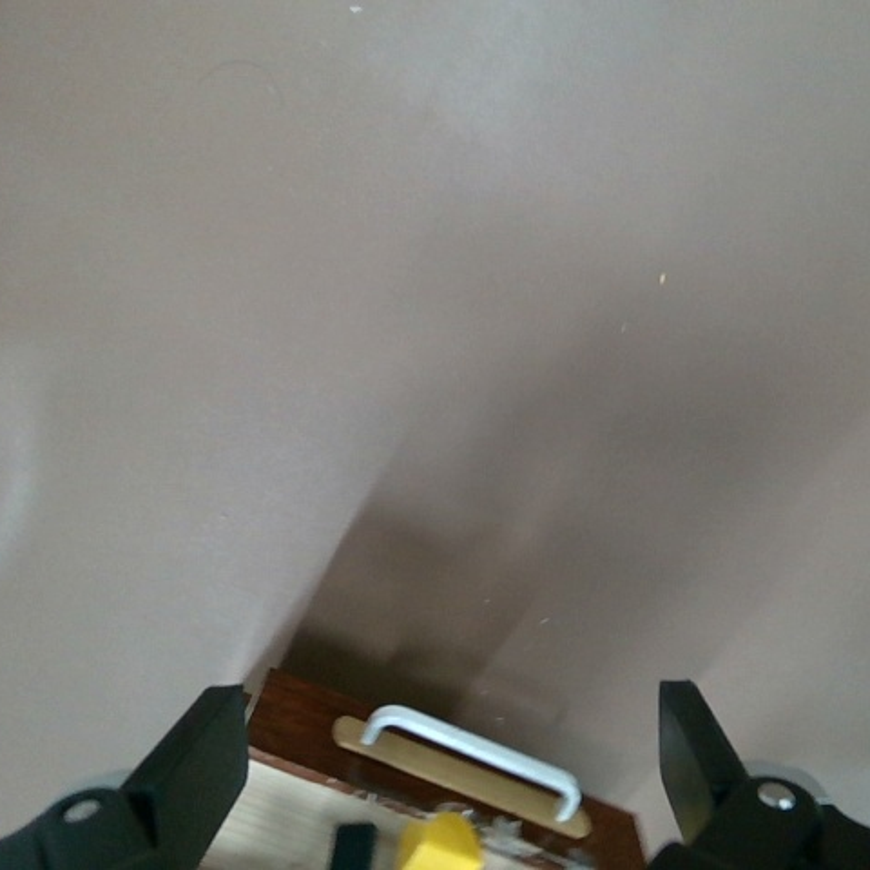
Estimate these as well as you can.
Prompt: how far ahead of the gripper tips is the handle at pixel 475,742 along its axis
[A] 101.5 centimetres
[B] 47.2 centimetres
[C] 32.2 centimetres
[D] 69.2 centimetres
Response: C

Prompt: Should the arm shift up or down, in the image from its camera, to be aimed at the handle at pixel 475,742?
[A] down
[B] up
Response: A

